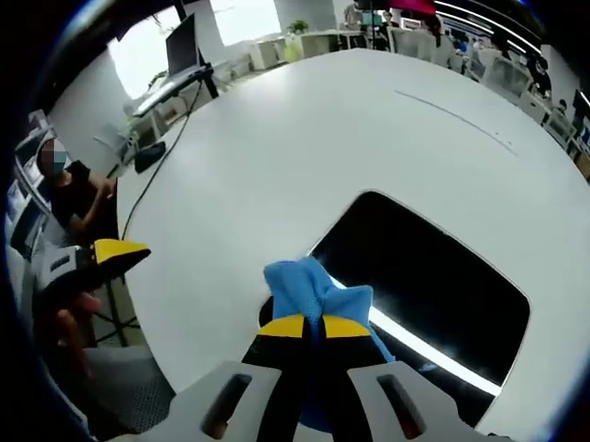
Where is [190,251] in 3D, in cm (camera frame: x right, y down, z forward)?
(-11.5, 3.2, 19.0)

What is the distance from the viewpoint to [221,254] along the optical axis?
17.9 centimetres

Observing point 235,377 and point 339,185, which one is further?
point 339,185

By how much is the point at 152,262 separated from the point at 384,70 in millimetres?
700

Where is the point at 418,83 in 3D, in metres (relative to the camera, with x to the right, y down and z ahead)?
(0.314, -0.365, 0.338)

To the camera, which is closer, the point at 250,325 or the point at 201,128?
the point at 250,325

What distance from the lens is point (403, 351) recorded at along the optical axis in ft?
0.326

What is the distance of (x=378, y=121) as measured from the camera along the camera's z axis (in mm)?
249

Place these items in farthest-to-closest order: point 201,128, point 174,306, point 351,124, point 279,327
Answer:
point 201,128 → point 351,124 → point 174,306 → point 279,327

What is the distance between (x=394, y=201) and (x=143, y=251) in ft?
0.732

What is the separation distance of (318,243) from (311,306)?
0.065m

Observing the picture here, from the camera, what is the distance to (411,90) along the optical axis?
309mm

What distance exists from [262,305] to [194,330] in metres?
0.076

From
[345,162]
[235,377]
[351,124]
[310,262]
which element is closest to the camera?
[235,377]

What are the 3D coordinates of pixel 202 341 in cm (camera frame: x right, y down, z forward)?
(-8.5, 10.6, 13.6)

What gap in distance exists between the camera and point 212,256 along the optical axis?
180 mm

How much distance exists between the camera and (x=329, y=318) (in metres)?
0.096

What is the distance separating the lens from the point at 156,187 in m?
0.282

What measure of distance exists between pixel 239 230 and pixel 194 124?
37.3 centimetres

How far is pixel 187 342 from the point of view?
0.449ft

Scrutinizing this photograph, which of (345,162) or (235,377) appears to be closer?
(235,377)

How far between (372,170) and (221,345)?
0.227 m

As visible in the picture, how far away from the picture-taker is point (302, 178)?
0.689 ft
